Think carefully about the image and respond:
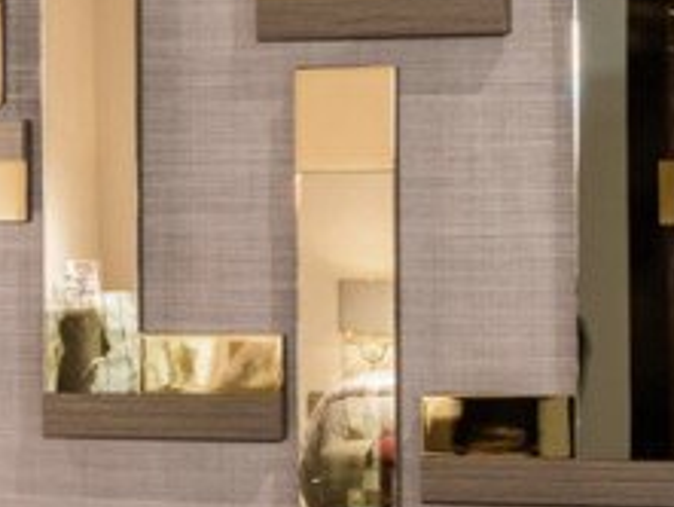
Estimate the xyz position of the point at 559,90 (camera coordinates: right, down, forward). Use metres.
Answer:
(0.20, -0.14, 1.73)

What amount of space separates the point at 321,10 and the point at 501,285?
0.30 metres

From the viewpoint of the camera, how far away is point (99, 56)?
1831mm

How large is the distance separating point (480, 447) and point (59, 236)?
0.44m

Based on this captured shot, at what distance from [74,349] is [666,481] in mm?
557

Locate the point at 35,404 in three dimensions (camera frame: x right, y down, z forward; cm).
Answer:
(-28, 14, 186)

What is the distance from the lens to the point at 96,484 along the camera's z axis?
1853 millimetres

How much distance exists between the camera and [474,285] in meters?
1.76

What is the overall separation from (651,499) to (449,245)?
0.29 m

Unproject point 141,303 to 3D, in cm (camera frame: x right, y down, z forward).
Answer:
(-18, 5, 183)

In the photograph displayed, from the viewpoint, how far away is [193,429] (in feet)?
5.95

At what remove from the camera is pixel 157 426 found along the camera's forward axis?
182 centimetres

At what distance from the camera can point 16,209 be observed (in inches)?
73.1

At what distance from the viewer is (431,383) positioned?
69.7 inches

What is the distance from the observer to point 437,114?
1.76 m

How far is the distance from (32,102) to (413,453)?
0.49 m

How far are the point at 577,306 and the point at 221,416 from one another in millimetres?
343

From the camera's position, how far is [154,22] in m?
1.83
